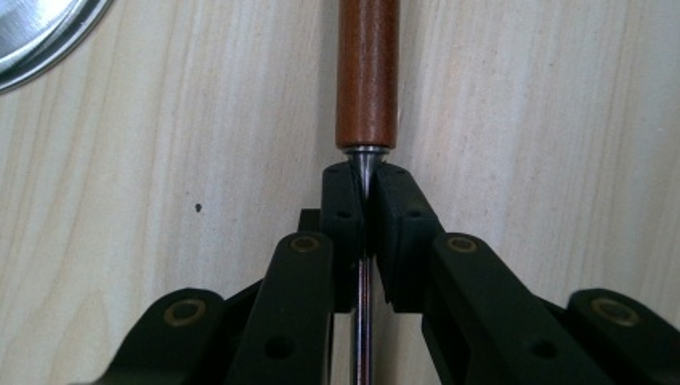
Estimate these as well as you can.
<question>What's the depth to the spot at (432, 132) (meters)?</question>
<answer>roughly 0.117 meters</answer>
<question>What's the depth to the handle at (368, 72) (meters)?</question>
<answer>roughly 0.092 meters</answer>
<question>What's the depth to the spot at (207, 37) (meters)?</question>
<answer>roughly 0.122 meters</answer>
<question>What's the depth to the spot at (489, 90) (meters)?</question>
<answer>roughly 0.117 meters</answer>
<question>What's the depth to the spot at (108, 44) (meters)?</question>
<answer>roughly 0.124 meters</answer>
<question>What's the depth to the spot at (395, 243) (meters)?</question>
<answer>roughly 0.080 meters</answer>
